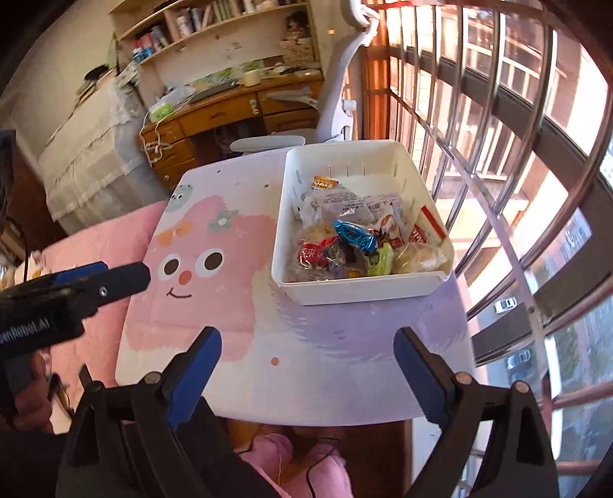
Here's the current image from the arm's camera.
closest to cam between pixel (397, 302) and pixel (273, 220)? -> Pixel (397, 302)
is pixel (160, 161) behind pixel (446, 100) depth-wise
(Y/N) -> Y
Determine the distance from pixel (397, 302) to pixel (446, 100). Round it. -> 52 centimeters
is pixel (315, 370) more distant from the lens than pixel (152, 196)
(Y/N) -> N
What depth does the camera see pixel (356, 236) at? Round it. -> 32 centimeters
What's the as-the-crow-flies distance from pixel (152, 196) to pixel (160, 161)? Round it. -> 31 centimeters
